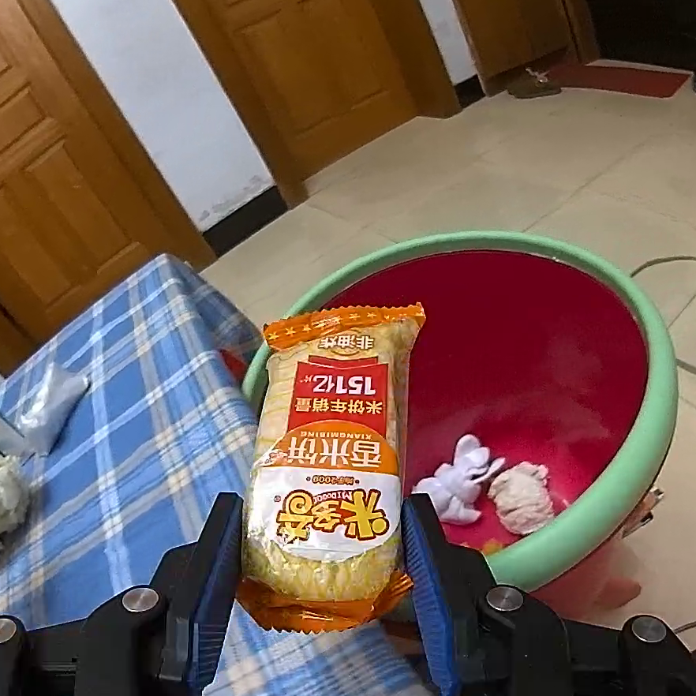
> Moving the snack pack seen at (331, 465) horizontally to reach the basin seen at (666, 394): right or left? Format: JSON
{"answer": "right"}
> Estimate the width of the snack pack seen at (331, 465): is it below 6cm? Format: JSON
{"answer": true}
